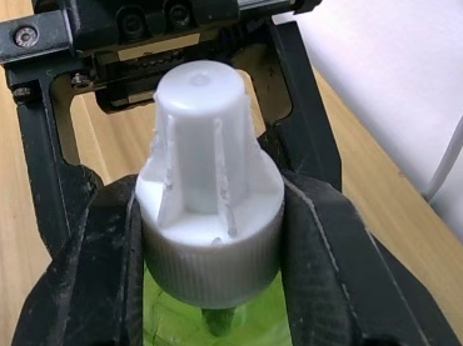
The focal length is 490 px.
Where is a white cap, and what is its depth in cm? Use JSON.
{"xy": [209, 189], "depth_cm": 7.8}
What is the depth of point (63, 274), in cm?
6.7
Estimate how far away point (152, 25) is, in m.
0.107
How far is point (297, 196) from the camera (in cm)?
8.1
